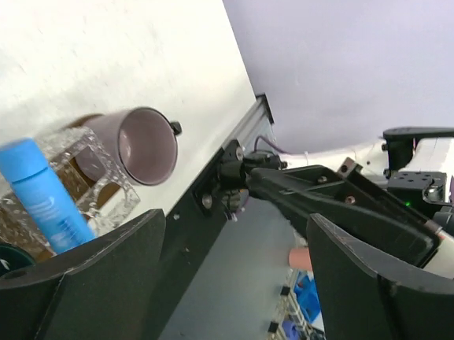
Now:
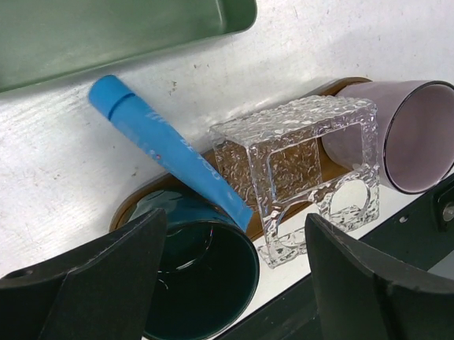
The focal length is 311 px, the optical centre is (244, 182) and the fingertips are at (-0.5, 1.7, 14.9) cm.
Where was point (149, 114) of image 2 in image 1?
out of view
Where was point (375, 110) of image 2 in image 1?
[93, 133]
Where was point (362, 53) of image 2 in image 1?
[95, 96]
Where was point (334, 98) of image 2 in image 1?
[63, 132]
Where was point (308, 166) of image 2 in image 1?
[75, 187]
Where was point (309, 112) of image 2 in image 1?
[49, 146]
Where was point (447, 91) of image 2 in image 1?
[152, 113]
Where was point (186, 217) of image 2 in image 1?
out of view
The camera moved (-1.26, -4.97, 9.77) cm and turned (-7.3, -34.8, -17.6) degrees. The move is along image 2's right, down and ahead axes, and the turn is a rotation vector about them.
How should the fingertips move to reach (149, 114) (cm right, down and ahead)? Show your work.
Same point in image 1: out of view, so can't triangulate
Estimated depth ≈ 22.6 cm
Right of the camera = (x - centre x) · depth / focal length = (149 - 244) · 22.6 / 311 = -6.9 cm
Down from the camera = (y - centre y) · depth / focal length = (114 - 182) · 22.6 / 311 = -4.9 cm
Offset = (right, down, depth) - fingertips = (-6.9, -4.9, 22.6) - (-0.5, 1.7, 14.9) = (-6.4, -6.6, 7.7) cm
Would the fingertips close on that exact spot? no
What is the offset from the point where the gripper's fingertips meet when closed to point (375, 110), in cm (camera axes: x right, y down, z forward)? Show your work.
Same point in image 1: (93, 133)
Lens distortion: too large to triangulate
Estimated depth ≈ 21.7 cm
Right of the camera = (x - centre x) · depth / focal length = (375 - 244) · 21.7 / 311 = 9.1 cm
Down from the camera = (y - centre y) · depth / focal length = (110 - 182) · 21.7 / 311 = -5.0 cm
Offset = (right, down, depth) - fingertips = (9.1, -5.0, 21.7) - (-0.5, 1.7, 14.9) = (9.6, -6.7, 6.8) cm
Would the fingertips close on that exact spot? no
